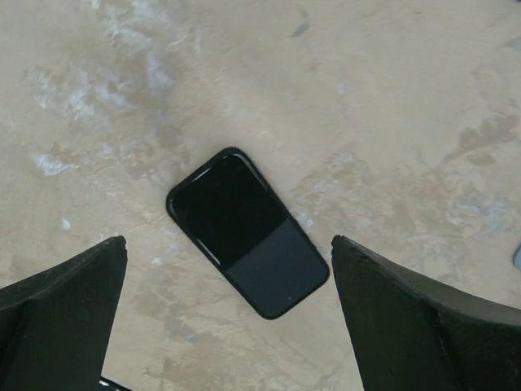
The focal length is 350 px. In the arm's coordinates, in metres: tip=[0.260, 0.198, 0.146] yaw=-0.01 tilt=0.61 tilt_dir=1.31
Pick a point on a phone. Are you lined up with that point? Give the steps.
Phone: at (228, 211)
Going straight down, the gripper lands at: (199, 197)
Offset right in the picture ≈ 0.022 m
Offset up in the picture ≈ -0.013 m
Picture right, in the arm's axes = (cos(yaw), sin(yaw)) = (cos(-0.01), sin(-0.01)) = (1.000, -0.010)
Picture up, in the arm's axes = (-sin(yaw), cos(yaw)) = (0.010, 1.000)
Move = offset right × picture right + offset up × picture up = 0.022 × (1.000, -0.010) + (-0.013) × (0.010, 1.000) = (0.022, -0.013) m
New position = tip + move = (0.260, 0.198) + (0.022, -0.013) = (0.282, 0.185) m
Length of the move = √(0.022² + (-0.013)²) = 0.026 m
Lined up (within 0.02 m)? 0.026 ≥ 0.02, so no
